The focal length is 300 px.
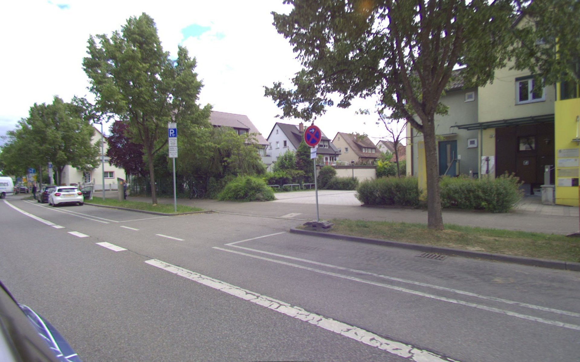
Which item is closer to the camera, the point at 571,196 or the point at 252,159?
the point at 571,196

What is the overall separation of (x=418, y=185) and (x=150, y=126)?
501 inches

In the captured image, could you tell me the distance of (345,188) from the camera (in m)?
26.2

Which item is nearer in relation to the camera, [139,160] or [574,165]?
[574,165]

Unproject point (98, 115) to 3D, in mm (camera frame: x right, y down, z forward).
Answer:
(-8659, -2897, 13932)

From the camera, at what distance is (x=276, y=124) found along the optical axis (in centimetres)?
5445

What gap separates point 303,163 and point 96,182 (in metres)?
43.8

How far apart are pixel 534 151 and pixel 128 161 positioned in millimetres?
28599

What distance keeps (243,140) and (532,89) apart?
14211mm

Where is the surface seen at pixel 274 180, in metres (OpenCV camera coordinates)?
(-0.88, 0.05, 24.53)

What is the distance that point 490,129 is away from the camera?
16.2 m

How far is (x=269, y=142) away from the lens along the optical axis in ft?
185

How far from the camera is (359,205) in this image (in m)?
13.1

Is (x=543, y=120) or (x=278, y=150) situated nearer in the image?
(x=543, y=120)

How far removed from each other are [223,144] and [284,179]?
8.44 metres

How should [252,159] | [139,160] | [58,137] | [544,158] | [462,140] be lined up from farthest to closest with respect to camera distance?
[58,137] → [139,160] → [252,159] → [462,140] → [544,158]

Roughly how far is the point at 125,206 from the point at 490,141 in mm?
21332

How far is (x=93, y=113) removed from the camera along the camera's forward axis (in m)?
13.9

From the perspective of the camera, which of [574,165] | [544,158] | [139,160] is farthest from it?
[139,160]

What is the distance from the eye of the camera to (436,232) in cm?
681

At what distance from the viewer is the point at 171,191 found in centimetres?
2432

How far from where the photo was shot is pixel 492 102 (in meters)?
16.0

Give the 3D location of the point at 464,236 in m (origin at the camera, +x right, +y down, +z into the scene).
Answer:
(3.89, 1.20, 6.56)
